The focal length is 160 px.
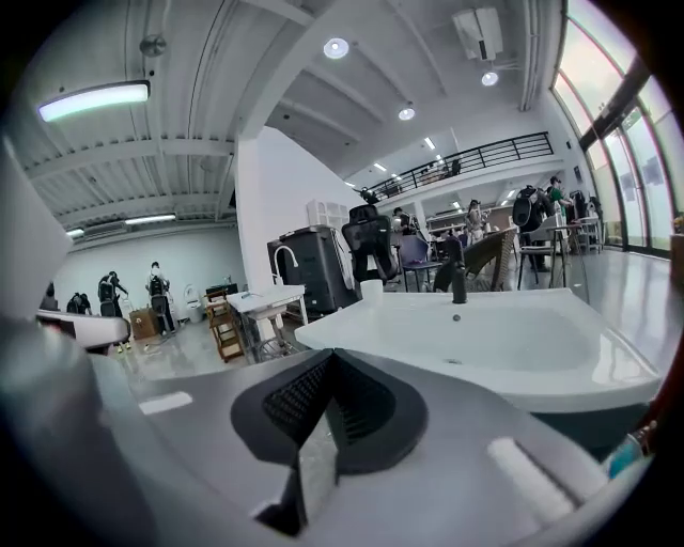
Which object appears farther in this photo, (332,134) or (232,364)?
(332,134)

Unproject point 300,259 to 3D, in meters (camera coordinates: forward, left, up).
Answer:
(1.665, 0.390, 0.117)

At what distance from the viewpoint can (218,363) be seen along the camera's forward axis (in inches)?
59.35

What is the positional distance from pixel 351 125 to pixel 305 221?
5.41 m

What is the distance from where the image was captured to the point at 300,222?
2946mm

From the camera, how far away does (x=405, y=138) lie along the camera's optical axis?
4.92m

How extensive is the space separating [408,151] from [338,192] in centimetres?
487.0

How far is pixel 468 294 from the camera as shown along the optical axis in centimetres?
42.7

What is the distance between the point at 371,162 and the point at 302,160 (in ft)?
14.30

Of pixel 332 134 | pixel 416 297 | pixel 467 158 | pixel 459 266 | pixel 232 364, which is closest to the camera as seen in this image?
pixel 459 266

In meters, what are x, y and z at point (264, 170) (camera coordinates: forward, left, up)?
(2.411, 1.275, 1.734)

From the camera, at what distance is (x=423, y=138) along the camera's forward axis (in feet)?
14.98

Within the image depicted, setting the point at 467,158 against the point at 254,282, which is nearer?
the point at 254,282

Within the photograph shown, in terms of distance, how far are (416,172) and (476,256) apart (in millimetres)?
6866

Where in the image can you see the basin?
(502,335)

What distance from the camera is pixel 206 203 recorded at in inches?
113.63

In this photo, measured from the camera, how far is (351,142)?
19.973 feet

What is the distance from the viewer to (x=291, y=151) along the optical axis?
9.410 feet
